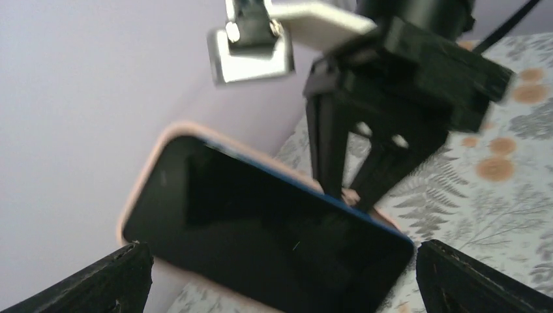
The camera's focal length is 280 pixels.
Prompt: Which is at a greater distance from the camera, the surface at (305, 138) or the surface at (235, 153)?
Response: I think the surface at (305, 138).

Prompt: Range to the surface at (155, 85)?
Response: The depth is 427 millimeters.

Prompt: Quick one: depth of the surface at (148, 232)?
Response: The surface at (148, 232) sits about 142 millimeters away.

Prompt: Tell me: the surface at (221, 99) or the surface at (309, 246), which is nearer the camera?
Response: It looks like the surface at (309, 246) is nearer.

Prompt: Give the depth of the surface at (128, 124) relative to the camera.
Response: It's roughly 411 millimeters from the lens.

